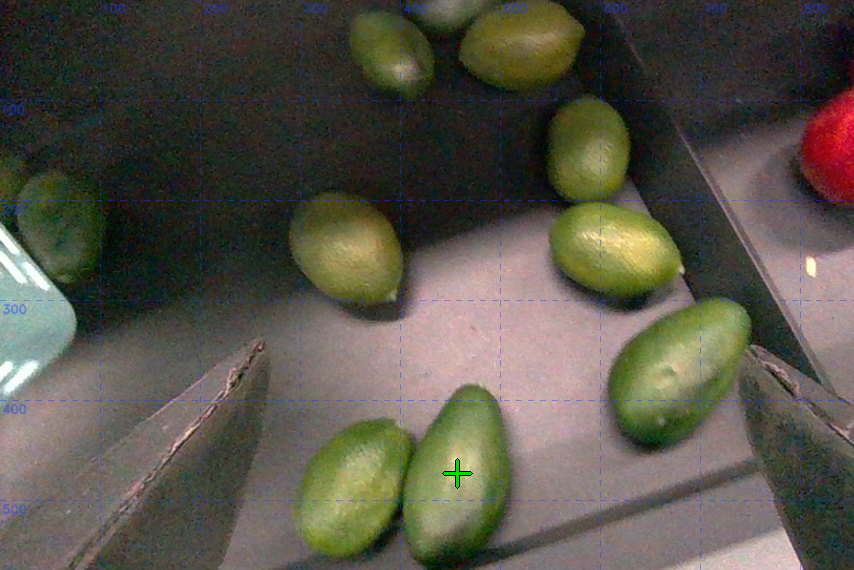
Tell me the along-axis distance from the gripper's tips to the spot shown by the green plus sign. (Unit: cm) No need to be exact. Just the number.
11

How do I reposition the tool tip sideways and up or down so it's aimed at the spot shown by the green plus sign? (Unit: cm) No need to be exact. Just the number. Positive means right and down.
-1, 18

